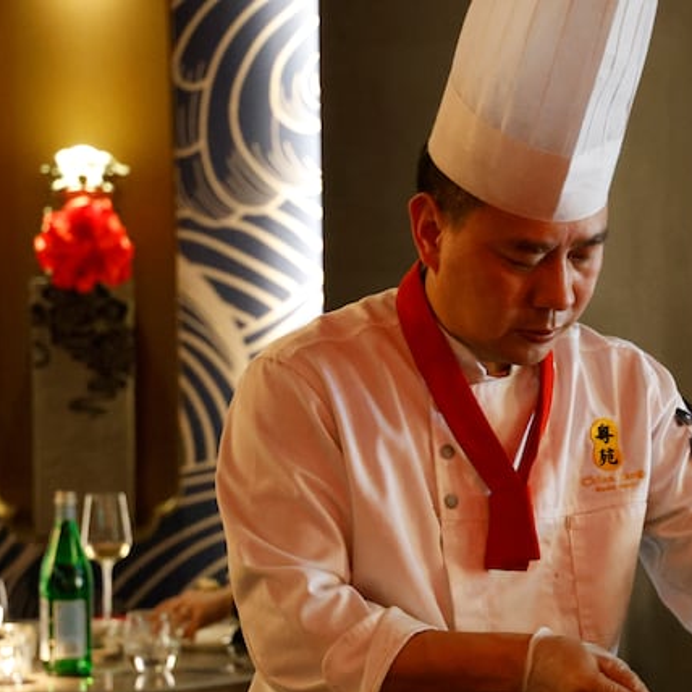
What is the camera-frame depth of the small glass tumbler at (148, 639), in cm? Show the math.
Edge pixels: (144, 611), (144, 673)
True span parallel to the image plane ≈ 13.2 cm
Span in the image = 673 − 611 = 62 px
Focal length ≈ 1760 px
Distance = focal length × true span ÷ span in the image = 1760 × 13.2 ÷ 62 = 374.7 cm
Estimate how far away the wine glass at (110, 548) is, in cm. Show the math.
Edge pixels: (94, 492), (109, 619)
True span parallel to the image plane ≈ 28.2 cm
Span in the image = √((109 − 94)² + (619 − 492)²) = 128 px
Distance = focal length × true span ÷ span in the image = 1760 × 28.2 ÷ 128 = 387.8 cm
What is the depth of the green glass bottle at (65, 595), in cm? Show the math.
Edge pixels: (65, 491), (65, 676)
True span parallel to the image plane ≈ 38.5 cm
Span in the image = 676 − 491 = 185 px
Distance = focal length × true span ÷ span in the image = 1760 × 38.5 ÷ 185 = 366.3 cm
